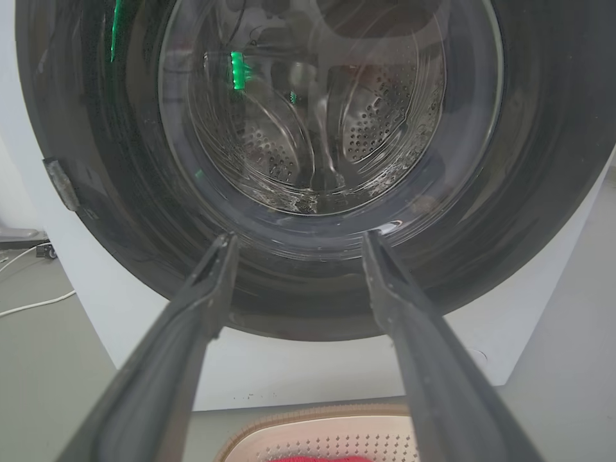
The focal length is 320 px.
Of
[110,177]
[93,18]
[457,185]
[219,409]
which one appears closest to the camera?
[93,18]

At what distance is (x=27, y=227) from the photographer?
975 mm

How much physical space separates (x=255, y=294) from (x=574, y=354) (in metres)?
0.676

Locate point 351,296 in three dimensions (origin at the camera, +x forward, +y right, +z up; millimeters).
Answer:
(356, 49, -74)

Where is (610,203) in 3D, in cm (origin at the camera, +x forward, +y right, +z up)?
(110.6, 111.5, 10.2)

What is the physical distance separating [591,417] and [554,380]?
0.076m

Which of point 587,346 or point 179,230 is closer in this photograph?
point 179,230

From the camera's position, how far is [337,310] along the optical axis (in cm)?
36.3

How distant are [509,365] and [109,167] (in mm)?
620

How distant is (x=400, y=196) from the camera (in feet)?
1.221

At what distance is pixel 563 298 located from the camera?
74.3 cm

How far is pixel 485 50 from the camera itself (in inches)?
10.49

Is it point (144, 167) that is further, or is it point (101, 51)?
point (144, 167)

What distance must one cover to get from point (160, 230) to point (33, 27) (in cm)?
18.3

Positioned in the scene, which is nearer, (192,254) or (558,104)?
(558,104)

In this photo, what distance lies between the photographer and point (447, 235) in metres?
0.335

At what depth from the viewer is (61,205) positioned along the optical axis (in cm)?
30.7

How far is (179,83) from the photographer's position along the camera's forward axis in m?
0.275

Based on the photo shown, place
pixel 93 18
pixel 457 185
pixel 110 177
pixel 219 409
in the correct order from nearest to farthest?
pixel 93 18 < pixel 110 177 < pixel 457 185 < pixel 219 409

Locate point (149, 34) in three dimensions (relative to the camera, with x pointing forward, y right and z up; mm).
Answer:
(239, -127, 156)

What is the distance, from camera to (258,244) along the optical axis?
1.162 ft

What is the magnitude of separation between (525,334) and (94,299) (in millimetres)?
599

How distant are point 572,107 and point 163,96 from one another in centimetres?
35.3
